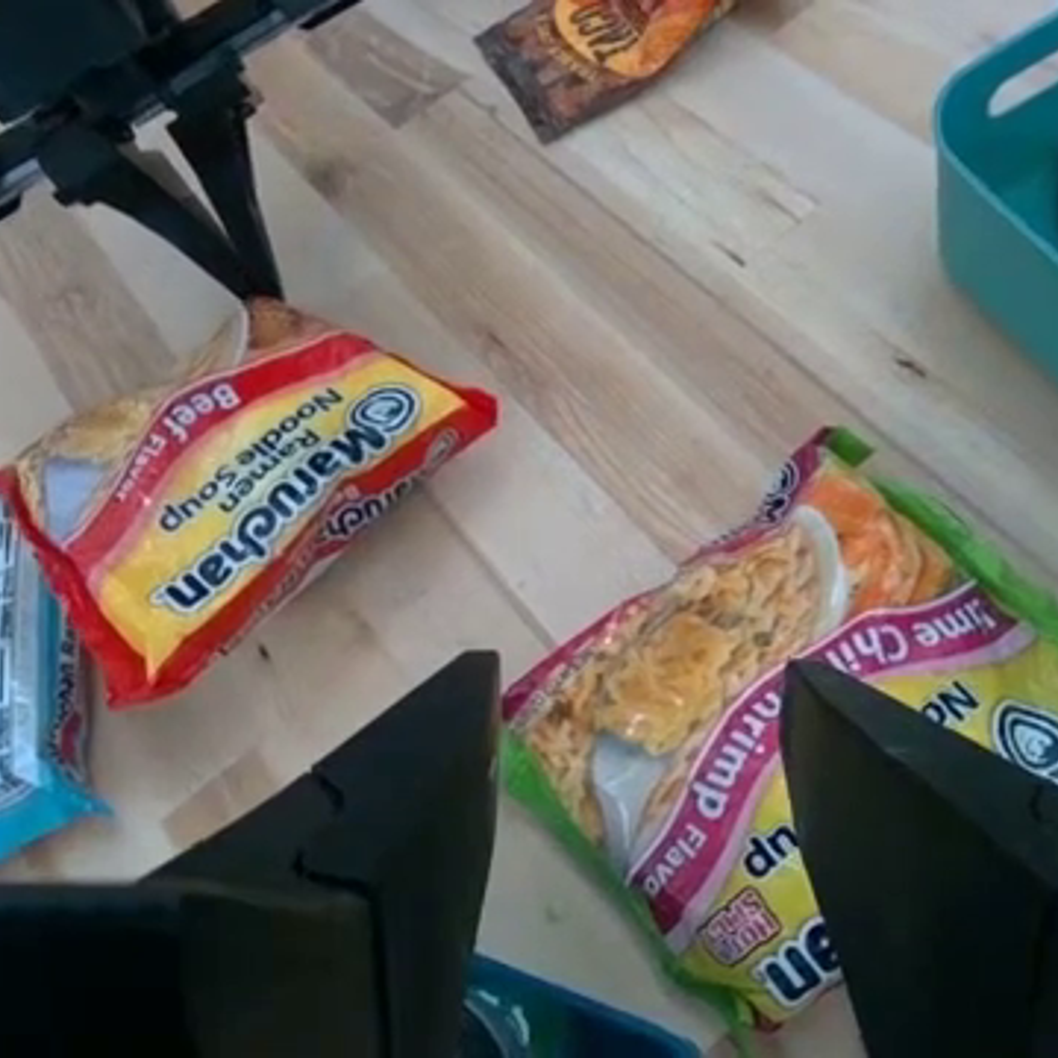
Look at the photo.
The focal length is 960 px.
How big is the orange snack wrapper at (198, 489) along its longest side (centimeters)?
12.9
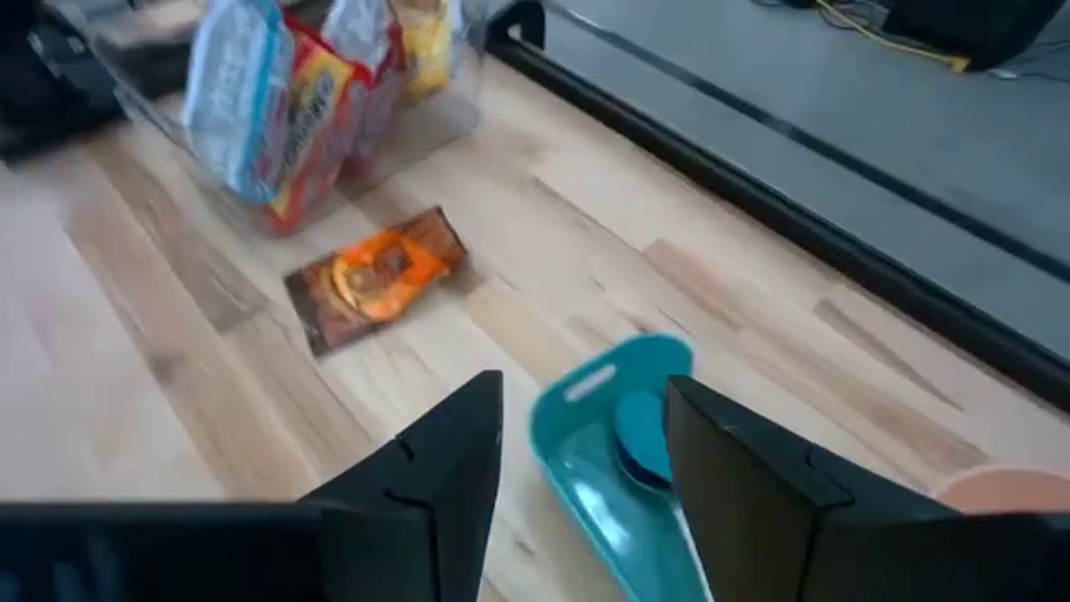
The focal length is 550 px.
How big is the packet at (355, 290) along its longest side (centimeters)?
11.9
